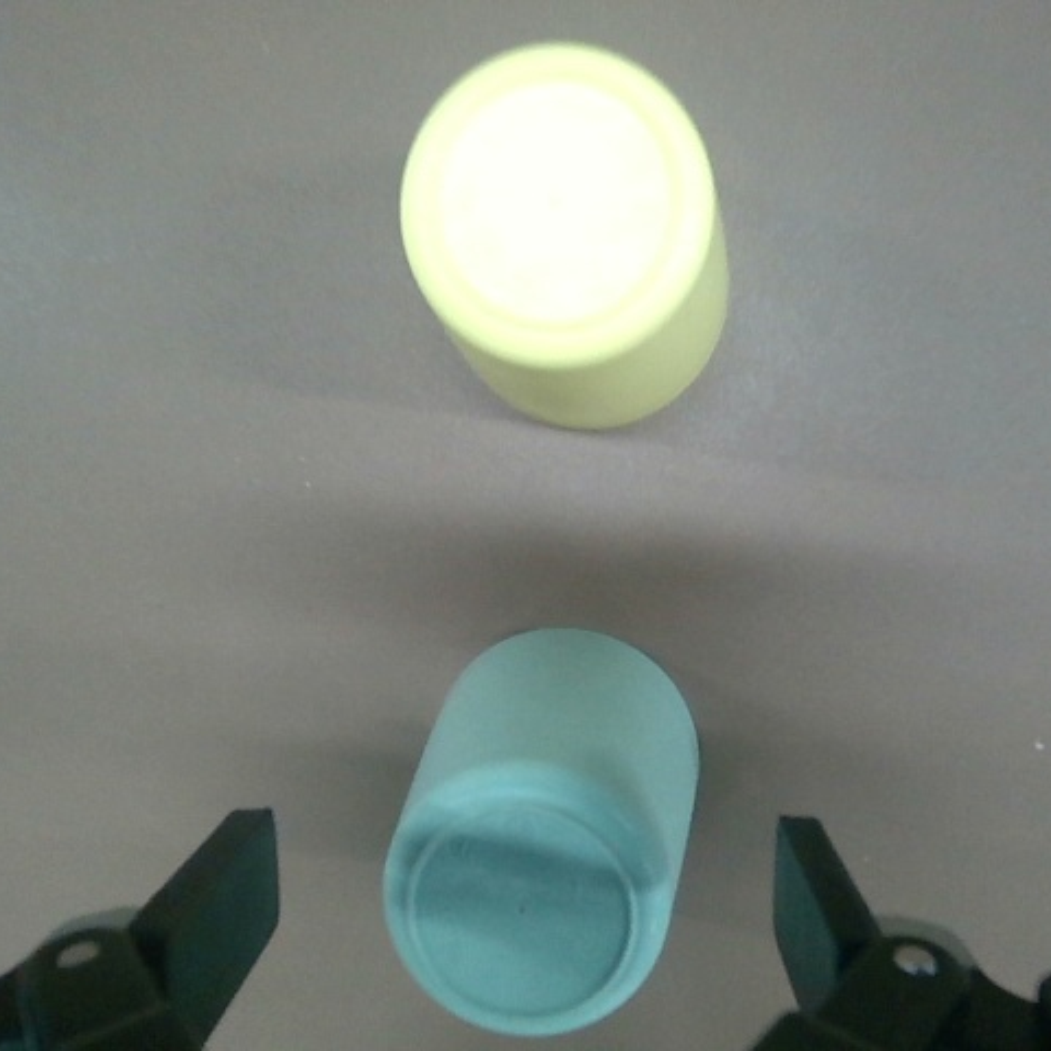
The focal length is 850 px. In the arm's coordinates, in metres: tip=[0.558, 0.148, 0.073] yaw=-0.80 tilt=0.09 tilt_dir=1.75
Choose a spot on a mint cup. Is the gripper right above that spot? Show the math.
Mint cup: pixel (566, 747)
Going straight down, the gripper lands at: (534, 837)
Error right in the picture: about 0.005 m
Error up in the picture: about 0.016 m
Picture right, in the arm's axes = (cos(yaw), sin(yaw)) = (cos(-0.80), sin(-0.80)) = (0.697, -0.717)
Picture up, in the arm's axes = (-sin(yaw), cos(yaw)) = (0.717, 0.697)
Move = error right * picture right + error up * picture up = 0.005 * (0.697, -0.717) + 0.016 * (0.717, 0.697) = (0.015, 0.008) m
Target = tip + move = (0.558, 0.148) + (0.015, 0.008) = (0.573, 0.156) m
Distance to move = sqrt(0.015^2 + 0.008^2) = 0.017 m
Lined up (within 0.02 m)? 0.017 < 0.02, so yes
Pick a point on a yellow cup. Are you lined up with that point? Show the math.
Yellow cup: pixel (566, 231)
Going straight down, the gripper lands at: (534, 837)
Error right in the picture: about 0.009 m
Error up in the picture: about 0.113 m
Picture right, in the arm's axes = (cos(yaw), sin(yaw)) = (cos(-0.80), sin(-0.80)) = (0.697, -0.717)
Picture up, in the arm's axes = (-sin(yaw), cos(yaw)) = (0.717, 0.697)
Move = error right * picture right + error up * picture up = 0.009 * (0.697, -0.717) + 0.113 * (0.717, 0.697) = (0.087, 0.072) m
Target = tip + move = (0.558, 0.148) + (0.087, 0.072) = (0.645, 0.220) m
Distance to move = sqrt(0.087^2 + 0.072^2) = 0.113 m
Lined up (within 0.02 m)? 0.113 >= 0.02, so no
